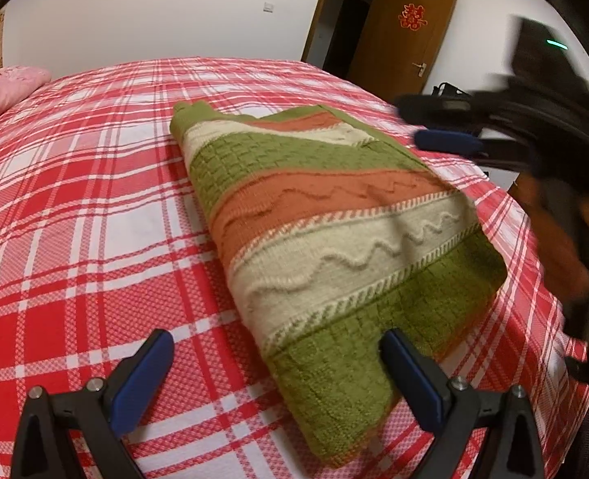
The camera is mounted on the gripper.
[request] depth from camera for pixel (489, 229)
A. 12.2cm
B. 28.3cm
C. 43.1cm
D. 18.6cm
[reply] B. 28.3cm
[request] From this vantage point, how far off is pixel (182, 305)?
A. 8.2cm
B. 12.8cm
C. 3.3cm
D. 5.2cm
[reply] B. 12.8cm
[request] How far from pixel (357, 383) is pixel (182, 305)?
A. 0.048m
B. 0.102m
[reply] B. 0.102m
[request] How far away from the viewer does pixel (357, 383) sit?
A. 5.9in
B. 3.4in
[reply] B. 3.4in
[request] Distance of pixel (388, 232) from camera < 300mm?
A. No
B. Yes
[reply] B. Yes
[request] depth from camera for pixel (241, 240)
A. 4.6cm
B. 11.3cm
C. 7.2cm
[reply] B. 11.3cm
